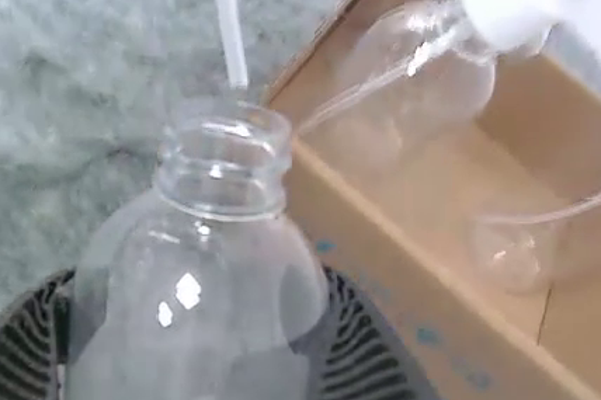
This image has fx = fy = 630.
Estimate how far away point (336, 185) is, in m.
0.191
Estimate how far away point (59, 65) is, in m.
0.231
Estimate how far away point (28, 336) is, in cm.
10.1
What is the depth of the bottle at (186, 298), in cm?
11.0
